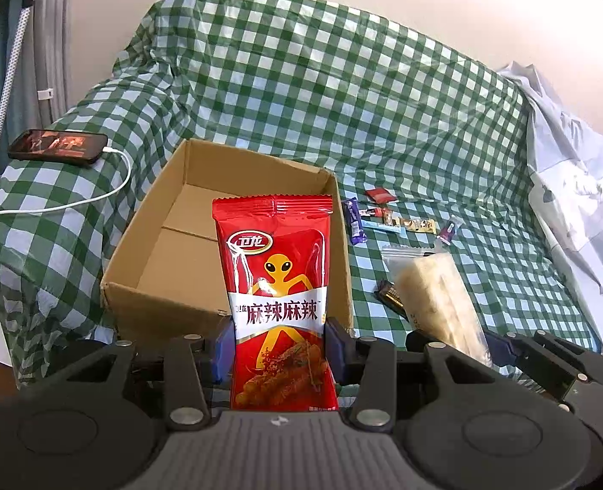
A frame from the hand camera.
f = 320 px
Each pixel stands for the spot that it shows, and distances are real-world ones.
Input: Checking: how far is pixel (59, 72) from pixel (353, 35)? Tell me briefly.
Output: Straight-line distance, pixel (59, 72) to pixel (353, 35): 930 mm.
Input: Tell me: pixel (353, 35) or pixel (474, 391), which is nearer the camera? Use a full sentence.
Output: From the camera's viewpoint, the closer of pixel (353, 35) and pixel (474, 391) is pixel (474, 391).
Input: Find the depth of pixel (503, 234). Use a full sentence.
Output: Pixel (503, 234) has a depth from the camera of 870 mm.
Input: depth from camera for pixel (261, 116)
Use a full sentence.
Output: Pixel (261, 116) lies at roughly 775 mm from the camera.
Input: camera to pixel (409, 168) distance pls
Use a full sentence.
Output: Pixel (409, 168) appears at a camera distance of 881 mm.
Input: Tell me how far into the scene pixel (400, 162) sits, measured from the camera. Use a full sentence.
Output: Looking through the camera, pixel (400, 162) is about 869 mm away.
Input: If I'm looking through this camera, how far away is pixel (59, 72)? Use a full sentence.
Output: The z-distance from the camera to pixel (59, 72) is 696 mm.
